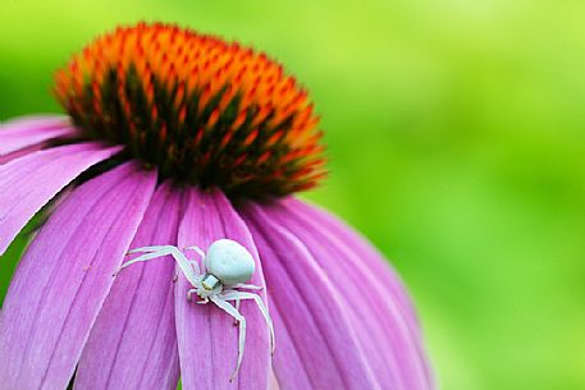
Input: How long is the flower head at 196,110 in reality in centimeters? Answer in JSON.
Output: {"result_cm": 3.3}
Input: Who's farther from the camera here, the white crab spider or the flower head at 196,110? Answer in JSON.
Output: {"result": "flower head"}
